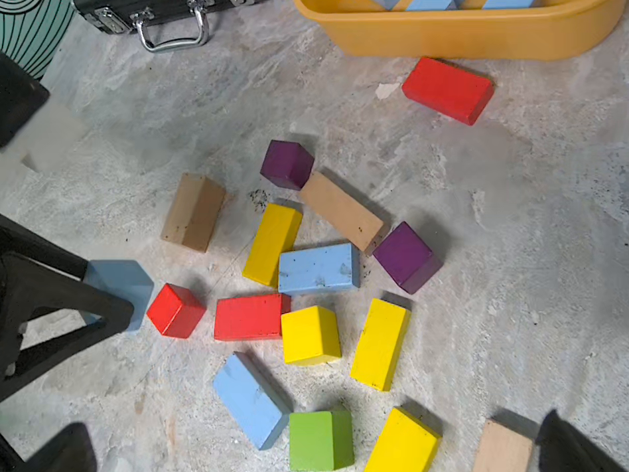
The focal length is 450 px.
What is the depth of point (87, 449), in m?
0.096
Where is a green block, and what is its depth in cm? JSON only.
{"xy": [318, 431], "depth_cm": 27.2}
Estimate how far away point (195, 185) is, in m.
0.391
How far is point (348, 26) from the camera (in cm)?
33.6
